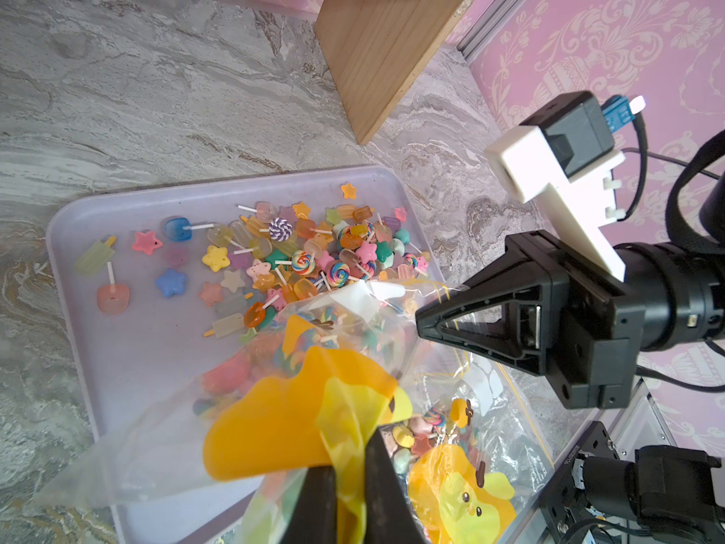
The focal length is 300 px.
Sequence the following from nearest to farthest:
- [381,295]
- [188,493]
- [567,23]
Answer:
[381,295], [188,493], [567,23]

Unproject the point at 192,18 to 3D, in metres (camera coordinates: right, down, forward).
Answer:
(-0.209, -0.291, 0.362)

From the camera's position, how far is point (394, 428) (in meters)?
0.32

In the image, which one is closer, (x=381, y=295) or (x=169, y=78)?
(x=381, y=295)

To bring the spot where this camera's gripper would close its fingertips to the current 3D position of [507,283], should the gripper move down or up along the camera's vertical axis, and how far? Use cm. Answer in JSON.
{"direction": "up", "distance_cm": 4.3}

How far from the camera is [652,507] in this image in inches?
13.79

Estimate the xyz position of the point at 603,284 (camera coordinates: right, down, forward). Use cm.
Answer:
(12.5, 0.6, 16.3)

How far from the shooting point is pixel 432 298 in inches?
8.28

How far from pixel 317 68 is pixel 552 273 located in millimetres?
427

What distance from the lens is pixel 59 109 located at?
261mm

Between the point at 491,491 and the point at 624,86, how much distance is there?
65.9cm

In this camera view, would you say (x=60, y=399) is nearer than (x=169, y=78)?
Yes

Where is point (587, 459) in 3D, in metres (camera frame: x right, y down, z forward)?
(0.316, 0.246, 0.445)

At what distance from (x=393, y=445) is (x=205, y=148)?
0.35 meters

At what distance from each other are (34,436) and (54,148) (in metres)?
0.21

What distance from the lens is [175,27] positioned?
346mm

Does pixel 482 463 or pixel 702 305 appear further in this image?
pixel 482 463

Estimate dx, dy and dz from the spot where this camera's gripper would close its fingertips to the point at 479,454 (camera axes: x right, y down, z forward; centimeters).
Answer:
(12.8, 13.4, 23.9)

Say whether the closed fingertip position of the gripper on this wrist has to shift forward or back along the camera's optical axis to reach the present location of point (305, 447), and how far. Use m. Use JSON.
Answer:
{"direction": "back", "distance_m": 0.017}

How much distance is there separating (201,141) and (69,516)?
309mm

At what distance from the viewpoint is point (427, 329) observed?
0.21 meters

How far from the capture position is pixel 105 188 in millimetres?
262

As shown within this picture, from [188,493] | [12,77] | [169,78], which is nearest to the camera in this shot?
[188,493]

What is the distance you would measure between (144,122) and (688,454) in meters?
0.68

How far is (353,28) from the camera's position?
1.304 ft

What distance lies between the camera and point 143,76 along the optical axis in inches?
12.15

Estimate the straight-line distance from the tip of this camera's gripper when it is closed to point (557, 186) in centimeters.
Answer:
14.7
